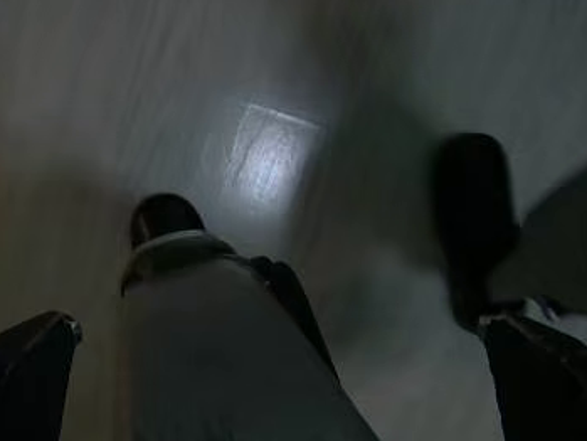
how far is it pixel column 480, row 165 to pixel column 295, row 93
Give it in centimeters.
17.0 centimeters

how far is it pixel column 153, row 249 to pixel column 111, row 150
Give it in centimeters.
29.8 centimeters

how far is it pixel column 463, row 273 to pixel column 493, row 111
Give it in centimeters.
15.3 centimeters

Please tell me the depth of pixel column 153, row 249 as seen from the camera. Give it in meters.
0.318 meters

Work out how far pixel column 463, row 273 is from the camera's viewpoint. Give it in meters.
0.604 meters

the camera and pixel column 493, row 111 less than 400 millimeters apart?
no

